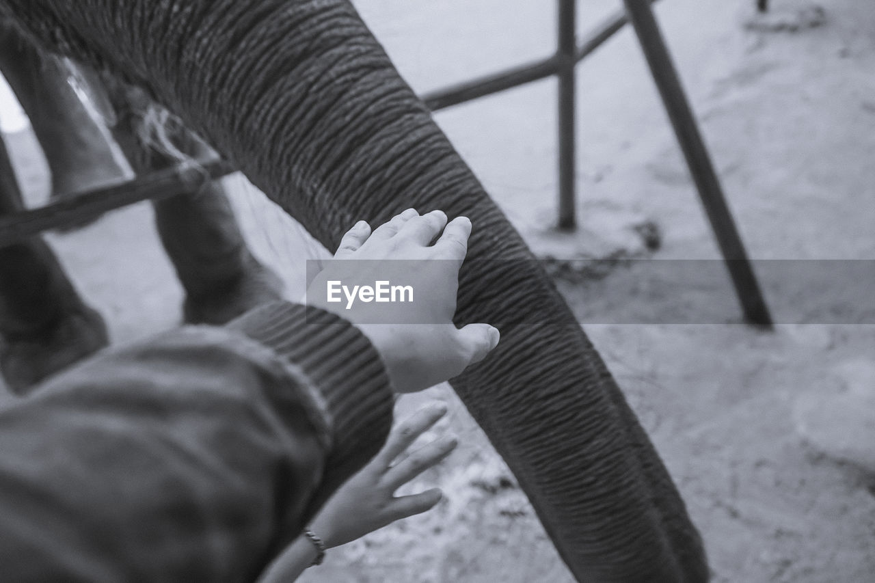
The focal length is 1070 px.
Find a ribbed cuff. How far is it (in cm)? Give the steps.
Location: (333, 379)
Opposite edges: (287, 302), (372, 456)
Apparent size = sqrt((372 - 287)^2 + (456 - 302)^2) = 176 px
Real size: about 9.0 cm
Distance = focal length * real size / apparent size = 1070 * 9.0 / 176 = 54.7 cm
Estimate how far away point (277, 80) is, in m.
0.727
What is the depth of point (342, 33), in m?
0.742
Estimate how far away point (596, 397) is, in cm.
79.9
